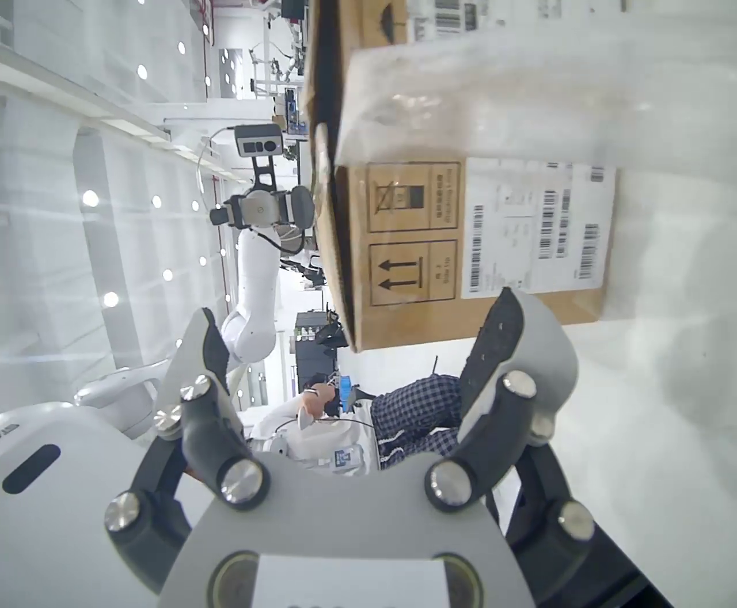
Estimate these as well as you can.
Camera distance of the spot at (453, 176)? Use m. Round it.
approximately 0.14m
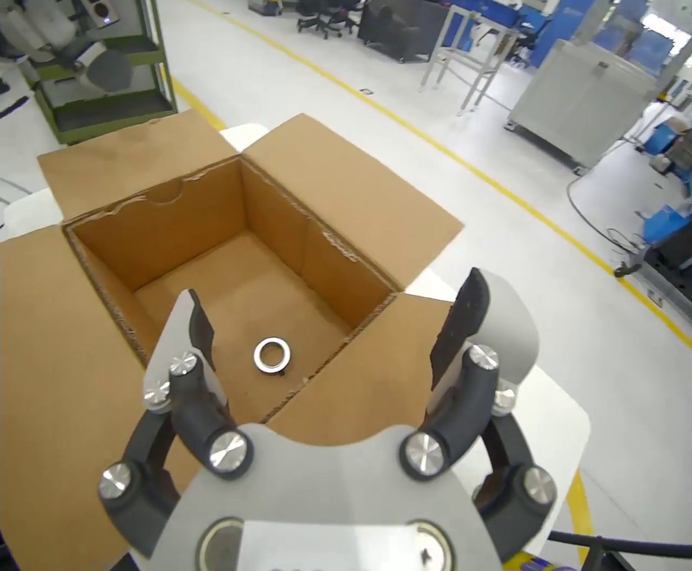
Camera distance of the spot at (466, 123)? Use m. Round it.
approximately 2.62m
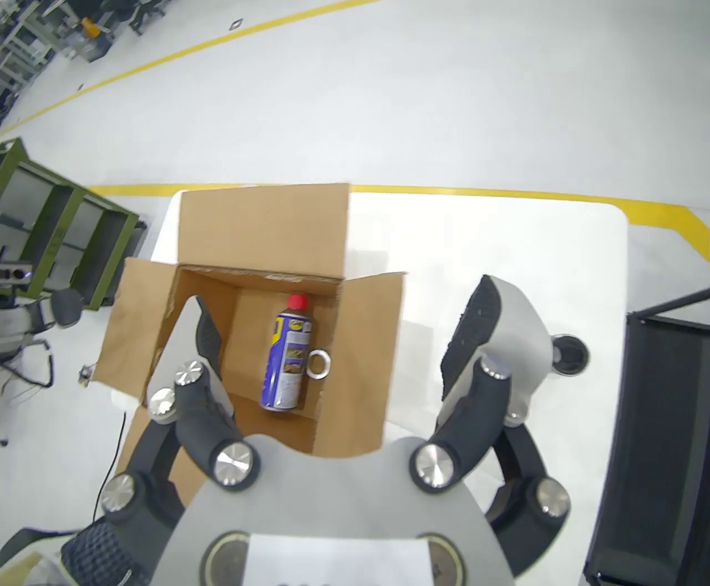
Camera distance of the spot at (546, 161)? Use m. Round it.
approximately 1.02m
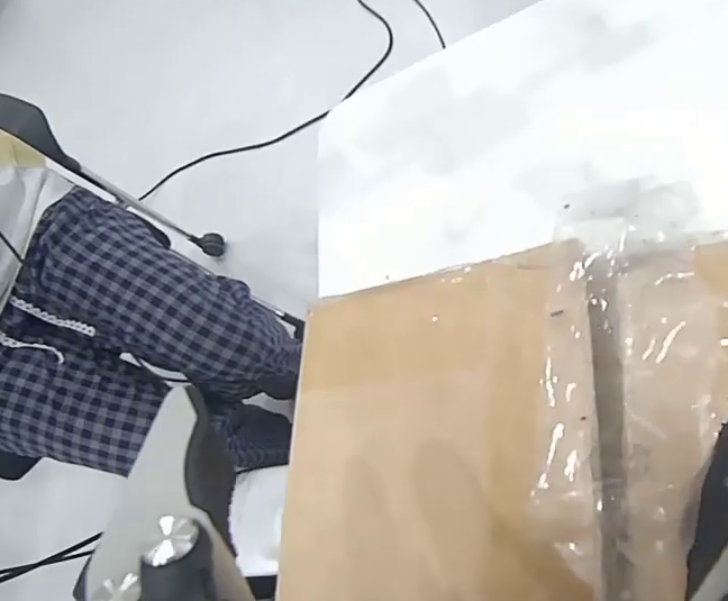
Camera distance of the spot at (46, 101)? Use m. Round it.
approximately 2.45m
